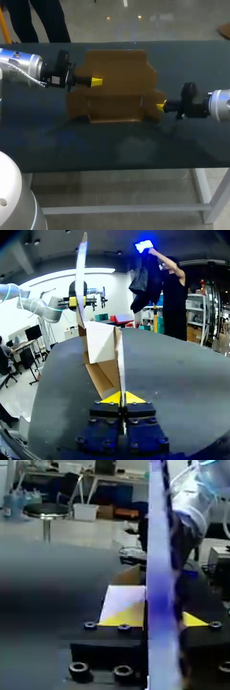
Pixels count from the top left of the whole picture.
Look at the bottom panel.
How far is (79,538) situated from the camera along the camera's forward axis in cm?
311.6

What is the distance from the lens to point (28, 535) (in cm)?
304.5

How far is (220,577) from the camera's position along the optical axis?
6.534 ft

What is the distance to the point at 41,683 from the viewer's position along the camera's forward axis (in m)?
0.28

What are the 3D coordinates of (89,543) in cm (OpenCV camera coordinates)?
(-31.6, -37.8, 300.0)

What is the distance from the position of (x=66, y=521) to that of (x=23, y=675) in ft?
12.37

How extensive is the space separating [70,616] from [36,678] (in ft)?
0.50

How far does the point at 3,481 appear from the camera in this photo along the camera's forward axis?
3.98 m

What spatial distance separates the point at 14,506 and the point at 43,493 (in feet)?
3.01

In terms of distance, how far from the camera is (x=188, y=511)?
416mm

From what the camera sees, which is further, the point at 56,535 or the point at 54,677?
the point at 56,535

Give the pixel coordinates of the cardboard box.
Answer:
[160, 472]

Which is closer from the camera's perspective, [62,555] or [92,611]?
[92,611]

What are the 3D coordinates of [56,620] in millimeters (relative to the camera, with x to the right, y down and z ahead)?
(-99, 80, 408)

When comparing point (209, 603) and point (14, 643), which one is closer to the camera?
point (14, 643)

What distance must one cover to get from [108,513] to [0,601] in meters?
3.85

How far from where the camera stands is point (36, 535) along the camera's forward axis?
3101 mm

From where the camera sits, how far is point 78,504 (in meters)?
3.88
